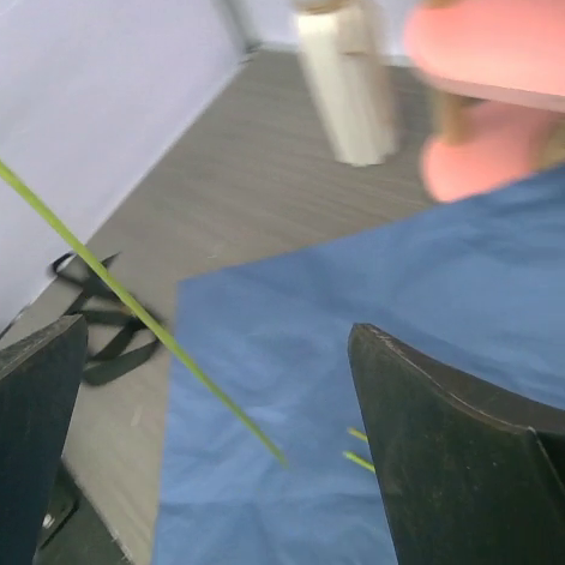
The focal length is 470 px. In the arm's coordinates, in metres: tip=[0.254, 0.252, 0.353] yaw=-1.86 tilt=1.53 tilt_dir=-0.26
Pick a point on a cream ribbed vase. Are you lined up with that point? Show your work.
Cream ribbed vase: pixel (346, 72)
Going straight down, the gripper lands at: (392, 516)
Error right in the picture ≈ 0.058 m (measured parallel to the ground, though from here the point appears left of the landing spot)
Error up in the picture ≈ 0.389 m
Picture right, in the arm's axes = (cos(yaw), sin(yaw)) = (cos(-1.86), sin(-1.86)) = (-0.285, -0.958)
Picture up, in the arm's axes = (-sin(yaw), cos(yaw)) = (0.958, -0.285)
Move = error right × picture right + error up × picture up = 0.058 × (-0.285, -0.958) + 0.389 × (0.958, -0.285) = (0.356, -0.166) m
New position = tip + move = (0.254, 0.252) + (0.356, -0.166) = (0.610, 0.086) m
Distance to move = √(0.356² + (-0.166)²) = 0.393 m
Lined up (within 0.02 m)? 0.393 ≥ 0.02, so no
